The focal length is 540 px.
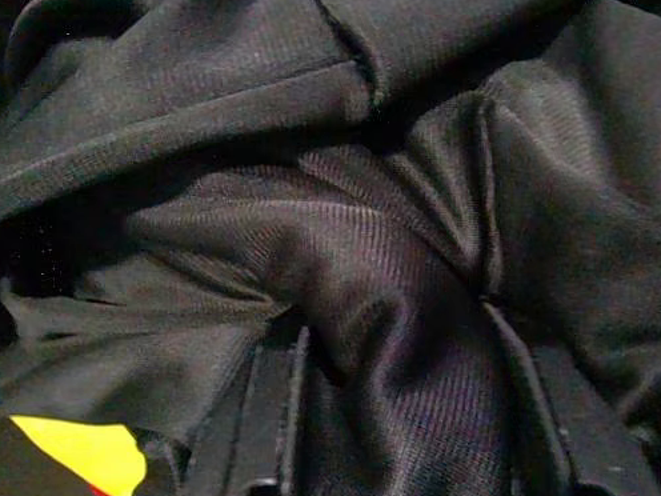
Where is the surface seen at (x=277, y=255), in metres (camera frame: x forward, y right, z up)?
(0.092, -0.009, -0.001)

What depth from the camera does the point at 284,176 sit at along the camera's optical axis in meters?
0.096

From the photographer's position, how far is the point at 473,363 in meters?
0.078

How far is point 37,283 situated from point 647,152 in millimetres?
126

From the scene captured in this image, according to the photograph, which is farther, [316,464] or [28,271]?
[28,271]

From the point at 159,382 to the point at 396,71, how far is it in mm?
77

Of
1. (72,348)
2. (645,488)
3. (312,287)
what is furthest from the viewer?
(72,348)

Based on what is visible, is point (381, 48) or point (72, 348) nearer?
point (381, 48)

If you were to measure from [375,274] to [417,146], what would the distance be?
0.028 meters

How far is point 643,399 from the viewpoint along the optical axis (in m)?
0.084

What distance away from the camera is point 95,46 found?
0.108m

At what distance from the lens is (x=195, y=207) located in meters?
0.099

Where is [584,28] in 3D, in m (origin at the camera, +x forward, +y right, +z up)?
(0.097, 0.047, 0.040)

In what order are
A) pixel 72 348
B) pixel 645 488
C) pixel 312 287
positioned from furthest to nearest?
pixel 72 348
pixel 312 287
pixel 645 488

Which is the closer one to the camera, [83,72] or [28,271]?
[83,72]

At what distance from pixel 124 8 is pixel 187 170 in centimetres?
3.8

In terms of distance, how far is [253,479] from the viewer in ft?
0.221

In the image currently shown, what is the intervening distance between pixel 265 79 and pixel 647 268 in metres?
0.068

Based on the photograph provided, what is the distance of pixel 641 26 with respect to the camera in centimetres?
9.2

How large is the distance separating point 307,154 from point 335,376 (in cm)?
3.9

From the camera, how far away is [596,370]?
0.087m

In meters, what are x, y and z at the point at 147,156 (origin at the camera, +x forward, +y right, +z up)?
(0.091, -0.031, 0.015)

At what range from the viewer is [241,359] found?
0.096 meters
